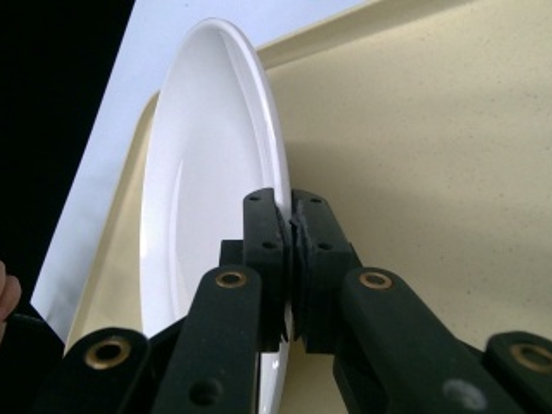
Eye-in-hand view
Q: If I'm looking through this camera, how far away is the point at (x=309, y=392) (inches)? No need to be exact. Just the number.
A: 6
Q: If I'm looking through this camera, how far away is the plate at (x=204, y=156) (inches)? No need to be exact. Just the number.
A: 8
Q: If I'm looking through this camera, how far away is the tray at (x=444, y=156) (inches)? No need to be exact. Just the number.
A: 6
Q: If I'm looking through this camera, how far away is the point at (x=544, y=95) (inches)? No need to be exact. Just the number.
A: 5
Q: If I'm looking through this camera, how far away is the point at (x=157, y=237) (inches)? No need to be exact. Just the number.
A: 10
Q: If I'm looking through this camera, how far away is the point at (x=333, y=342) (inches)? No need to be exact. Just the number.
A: 3
